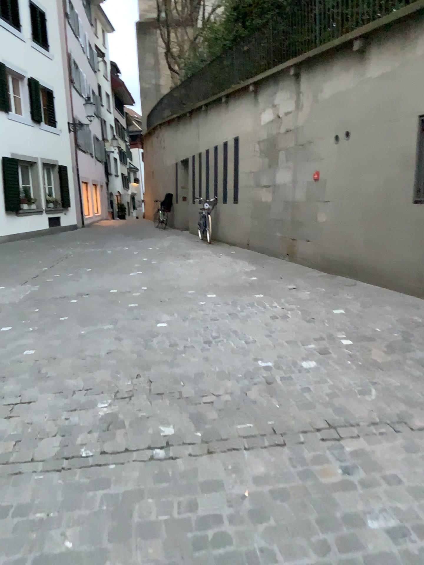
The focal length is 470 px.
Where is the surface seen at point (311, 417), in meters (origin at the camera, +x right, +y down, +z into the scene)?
(0.55, 0.77, 2.57)

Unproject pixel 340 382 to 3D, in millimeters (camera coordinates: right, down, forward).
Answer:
(829, 678, 3000)

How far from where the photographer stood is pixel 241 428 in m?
2.50

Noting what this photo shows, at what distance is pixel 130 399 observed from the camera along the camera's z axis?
9.60ft

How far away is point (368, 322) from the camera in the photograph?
4277 millimetres

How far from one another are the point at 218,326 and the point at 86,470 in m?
2.34

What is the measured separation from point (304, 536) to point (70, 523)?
0.90m

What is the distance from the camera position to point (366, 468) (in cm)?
207

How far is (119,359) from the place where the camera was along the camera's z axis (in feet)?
12.0

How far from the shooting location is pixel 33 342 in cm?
420

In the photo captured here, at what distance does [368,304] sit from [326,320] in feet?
2.52

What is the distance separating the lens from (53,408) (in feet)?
9.41

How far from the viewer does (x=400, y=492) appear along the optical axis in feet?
6.22

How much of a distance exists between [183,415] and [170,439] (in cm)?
27

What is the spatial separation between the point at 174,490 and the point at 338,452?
2.58 ft

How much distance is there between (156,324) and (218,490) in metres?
2.68

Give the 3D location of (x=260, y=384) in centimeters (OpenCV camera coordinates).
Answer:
(32, 70, 305)

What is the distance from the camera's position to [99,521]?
1.83 m
